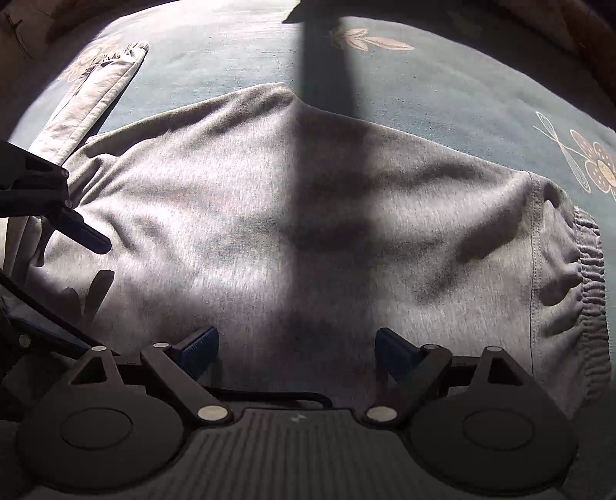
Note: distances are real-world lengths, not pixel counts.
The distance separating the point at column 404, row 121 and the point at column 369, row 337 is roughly 0.199 m.
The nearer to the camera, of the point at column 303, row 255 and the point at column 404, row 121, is the point at column 303, row 255.
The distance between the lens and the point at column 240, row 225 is 0.190 m.
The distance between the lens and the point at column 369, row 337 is 0.160 m.
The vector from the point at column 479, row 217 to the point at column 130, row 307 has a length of 0.254 m.
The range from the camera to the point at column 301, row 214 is 0.189 m.
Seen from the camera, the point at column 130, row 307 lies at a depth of 0.178 m.
